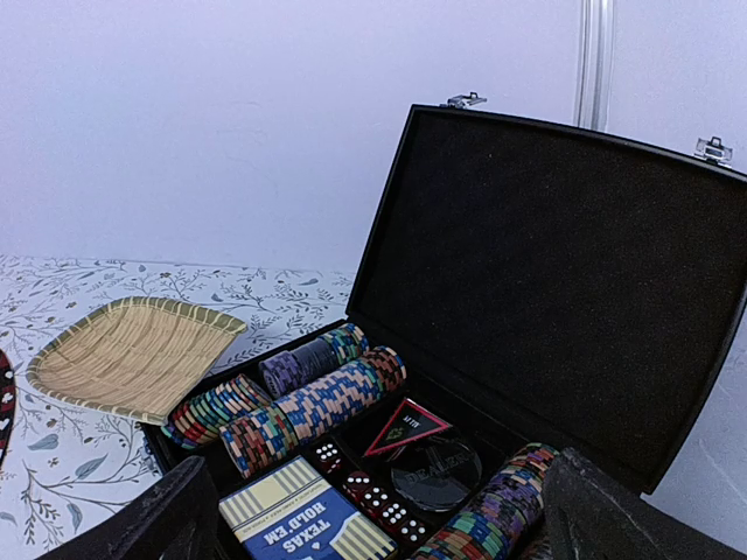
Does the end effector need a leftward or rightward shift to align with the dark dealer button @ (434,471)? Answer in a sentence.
It's right for the dark dealer button @ (434,471).
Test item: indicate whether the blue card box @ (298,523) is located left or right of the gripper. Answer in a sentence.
It's left for the blue card box @ (298,523).
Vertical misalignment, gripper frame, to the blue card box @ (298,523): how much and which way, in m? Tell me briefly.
0.116 meters down relative to the gripper axis.
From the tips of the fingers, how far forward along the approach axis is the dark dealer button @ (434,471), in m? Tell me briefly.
About 0.098 meters along the axis.
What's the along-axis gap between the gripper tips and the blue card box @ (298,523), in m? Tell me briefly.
The blue card box @ (298,523): 0.051 meters.
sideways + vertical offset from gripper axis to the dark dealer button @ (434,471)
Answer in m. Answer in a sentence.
Go 0.038 meters right and 0.128 meters down.
